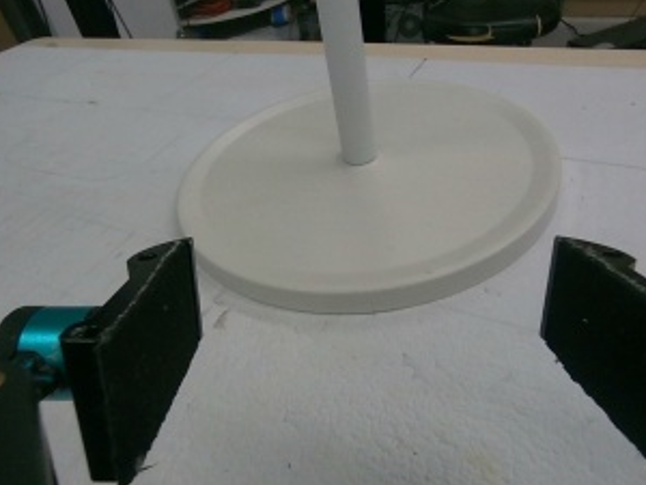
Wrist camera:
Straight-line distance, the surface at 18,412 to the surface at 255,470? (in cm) About 10.9 cm.
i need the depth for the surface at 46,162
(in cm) About 34.6 cm from the camera.
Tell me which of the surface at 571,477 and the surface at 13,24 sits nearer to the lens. Pretty sure it's the surface at 571,477.
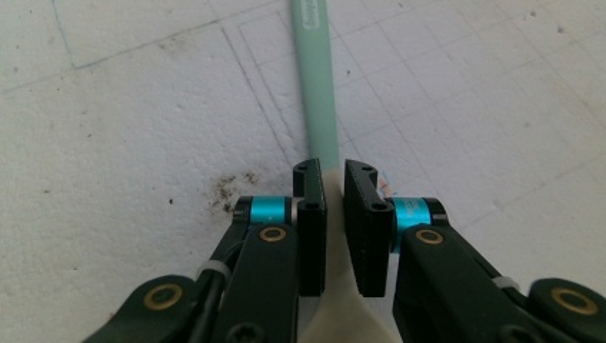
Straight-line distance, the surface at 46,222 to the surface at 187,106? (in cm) About 6.5 cm.
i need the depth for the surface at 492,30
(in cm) About 14.3 cm from the camera.
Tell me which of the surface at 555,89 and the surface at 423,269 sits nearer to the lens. Pretty sure it's the surface at 423,269.
